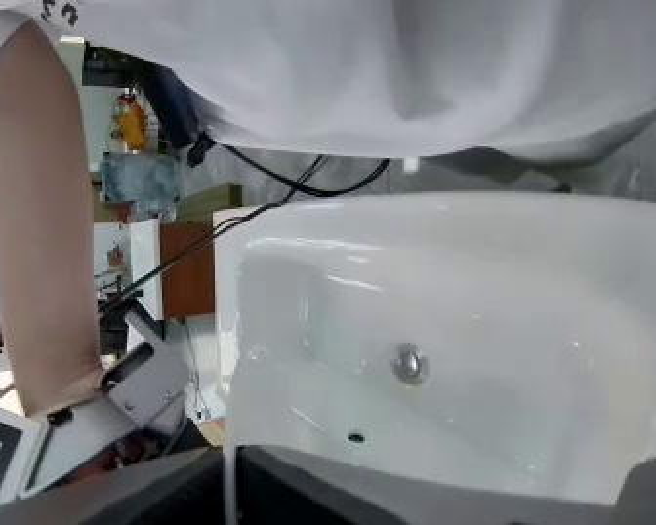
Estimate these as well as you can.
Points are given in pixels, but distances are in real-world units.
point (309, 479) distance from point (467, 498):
4.2 cm.
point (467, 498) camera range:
6.0 cm.
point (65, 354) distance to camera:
12.2 cm.
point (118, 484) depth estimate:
5.0 cm.
